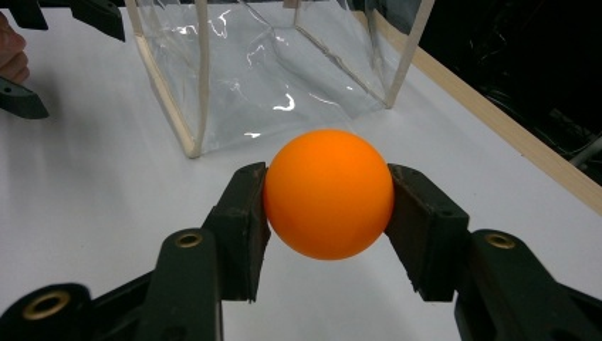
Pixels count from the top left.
Does the point at (26, 279) sit beyond the 40 cm mark from the camera? Answer: No
20 cm: is the point at (57, 64) farther than that from the camera? Answer: Yes
Relative to the camera, is the point at (50, 40) farther off than the point at (587, 262)? Answer: Yes
What's the depth of the point at (171, 73) in this frame (centimeters)? Reply in plain English. Answer: Estimated at 32.5 cm.
Is the point at (263, 101) less than 20 cm away from where the picture was taken? Answer: No
Report the point-to-point distance between the point at (587, 262) and the point at (171, 73). I need it in centimeters. Reply in plain English. Answer: Best guess: 43.5 cm.
What distance is there between the point at (57, 64) and the point at (263, 101) (centimeters)? Reply in plain English. Answer: I'd say 20.9 cm.
Give the 3D distance separating the point at (26, 279) and the point at (50, 40). I need it in centimeters. Reply in plain English. Answer: Looks like 27.3 cm.
